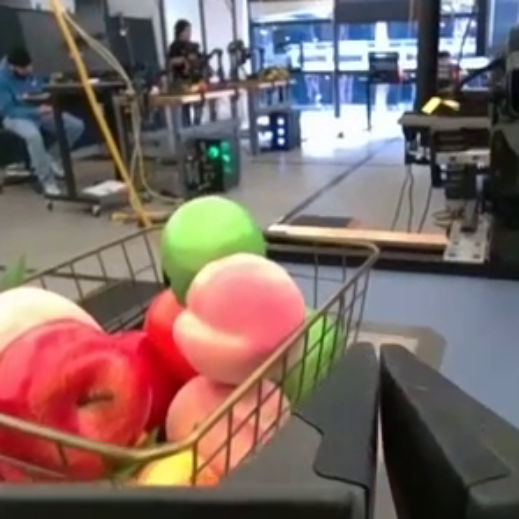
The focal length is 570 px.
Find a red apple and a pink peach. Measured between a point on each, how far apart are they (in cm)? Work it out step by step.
Red apple: at (65, 384), depth ≈ 27.6 cm
Pink peach: at (245, 305), depth ≈ 31.7 cm
Gap across the image ≈ 9.0 cm
Depth gap = 31.7 - 27.6 = 4.1 cm
Straight-line distance = √(gap across the image² + depth gap²) = √(9.0² + 4.1²) = 9.9 cm
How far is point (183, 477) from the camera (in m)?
0.292
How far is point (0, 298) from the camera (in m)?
0.345
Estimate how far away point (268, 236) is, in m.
0.846
